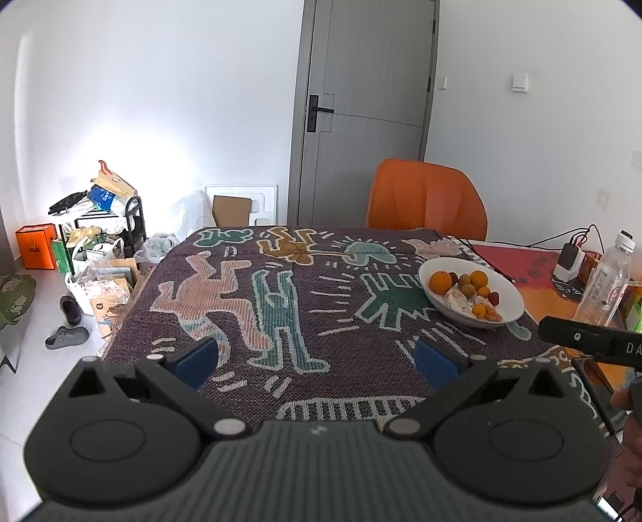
Figure out whether pixel <515, 259> or the bowl @ <506, 317> is nearer the camera. Tell me briefly.
The bowl @ <506, 317>, it seems.
Pixel <180, 166> and the cloth @ <345, 361>: which is further from the camera? Tell me briefly.
Looks like pixel <180, 166>.
Where along the depth axis is pixel <506, 56>, counting from the camera? Report lengths in cm. Tell me briefly.
Depth: 91.5 centimeters.
Which is at less depth: pixel <164, 237> or pixel <173, 435>? Tell me briefly.
The closer one is pixel <173, 435>.
between pixel <502, 254> and pixel <310, 25> which is further from camera
Tell me briefly.
Pixel <310, 25>, by depth.
